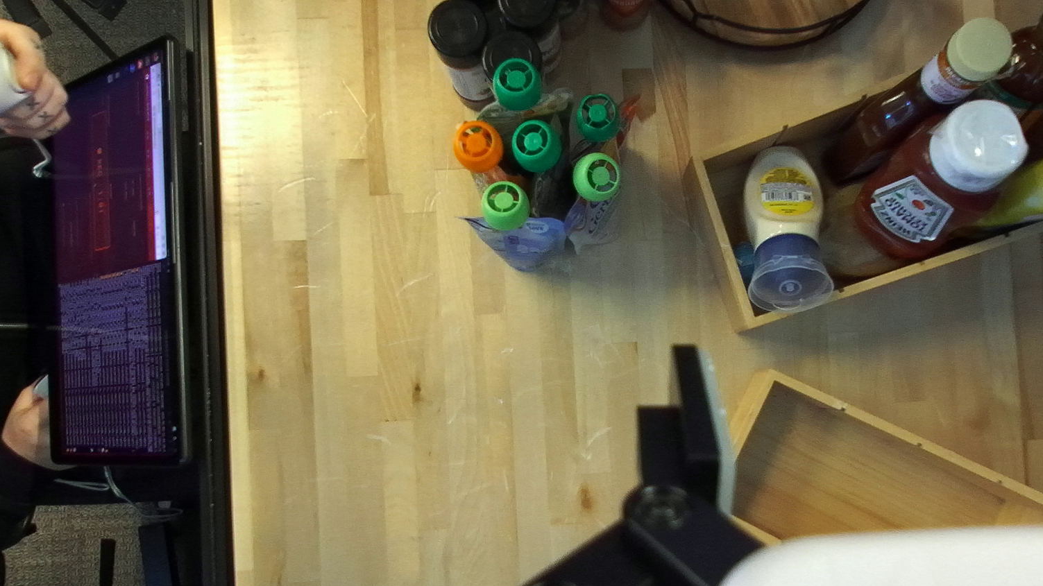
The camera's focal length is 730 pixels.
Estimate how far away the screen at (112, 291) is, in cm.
65.2
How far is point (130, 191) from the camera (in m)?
0.637
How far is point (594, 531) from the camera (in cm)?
63.4
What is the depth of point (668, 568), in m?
0.096
